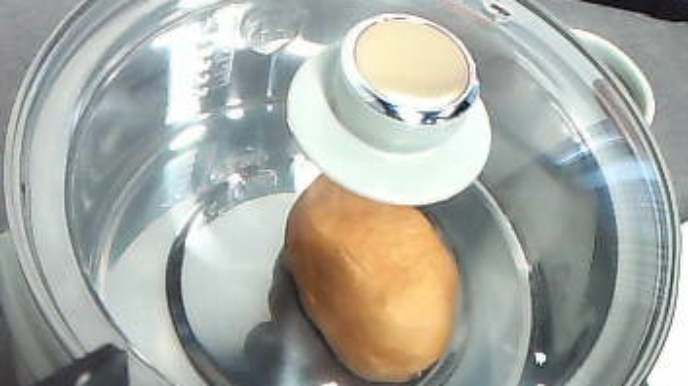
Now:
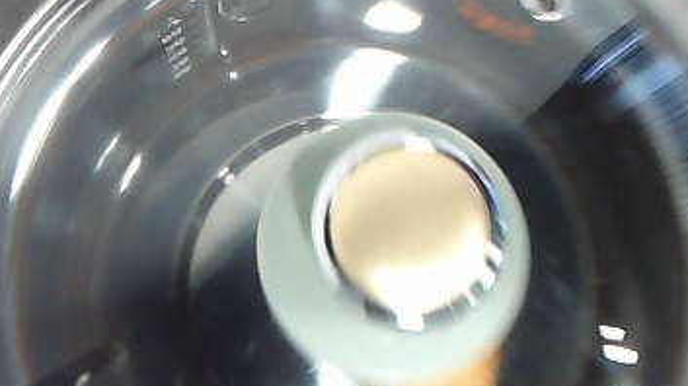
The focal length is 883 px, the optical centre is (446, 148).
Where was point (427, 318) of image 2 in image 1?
[420, 114]
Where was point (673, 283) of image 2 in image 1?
[603, 248]
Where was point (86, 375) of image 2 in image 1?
on the gripper
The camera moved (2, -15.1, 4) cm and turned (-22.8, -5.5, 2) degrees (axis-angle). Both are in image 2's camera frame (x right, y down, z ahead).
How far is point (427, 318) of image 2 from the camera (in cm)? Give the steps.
Same point in image 1: (420, 114)
Lens distortion: small
Without the rotation = (420, 114) rotated by (22.8, 5.5, -2) degrees = (500, -265)
Shift in y = -265 - 318 = -583 px
Pixels from centre = -265 - 148 = -413 px
Depth = (focal length · move down - pixels from centre · move ahead) / shift = (883 · (-15.1) - (-413) · 4) / (-583) = (-13333.3 - (-1652)) / (-583) = -11681.3 / (-583) = 20.0 cm
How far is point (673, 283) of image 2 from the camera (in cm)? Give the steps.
Same point in image 1: (603, 248)
Lens distortion: small
Without the rotation = (603, 248) rotated by (22.8, 5.5, -2) degrees = (698, -121)
Shift in y = -121 - 283 = -404 px
Pixels from centre = -121 - 148 = -269 px
Depth = (focal length · move down - pixels from centre · move ahead) / shift = (883 · (-15.1) - (-269) · 4) / (-404) = (-13333.3 - (-1076)) / (-404) = -12257.3 / (-404) = 30.3 cm
